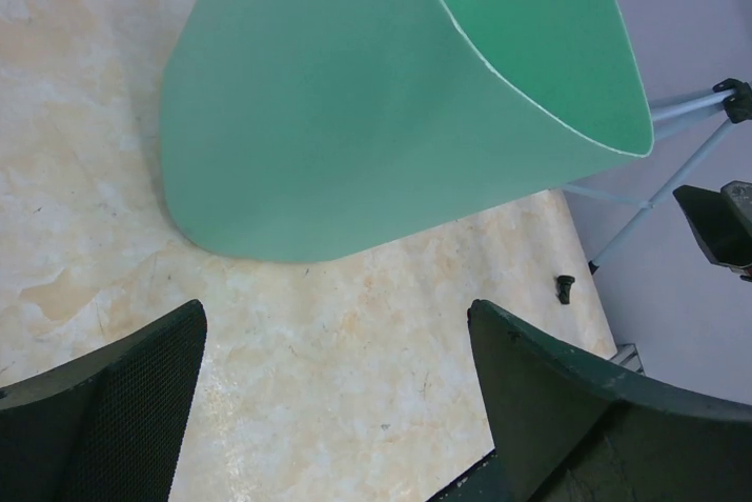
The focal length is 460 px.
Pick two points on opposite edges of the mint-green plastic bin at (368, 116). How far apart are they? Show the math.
Actual size ≈ 29.4 cm
Edge pixels: (161, 131), (651, 131)
Size in the image = 651 − 161 = 490 px
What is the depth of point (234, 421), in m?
0.33
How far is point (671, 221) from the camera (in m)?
0.72
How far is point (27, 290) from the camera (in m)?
0.27
